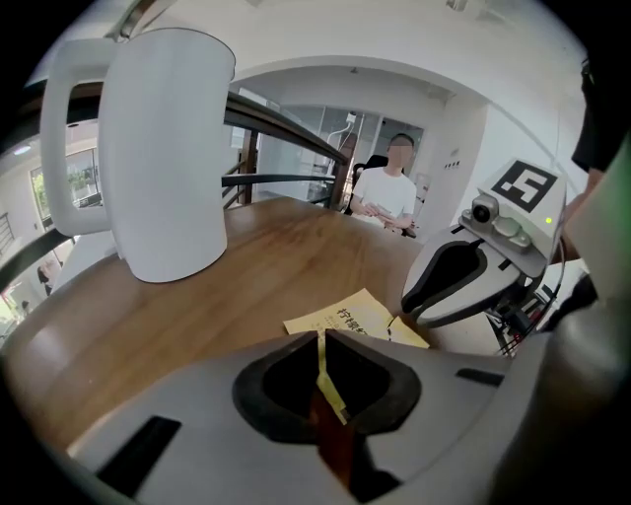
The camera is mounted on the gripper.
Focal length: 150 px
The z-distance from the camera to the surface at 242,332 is 106 mm.
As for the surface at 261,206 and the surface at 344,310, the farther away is the surface at 261,206.
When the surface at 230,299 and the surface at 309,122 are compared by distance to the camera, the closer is the surface at 230,299.
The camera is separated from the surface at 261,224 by 280 mm.
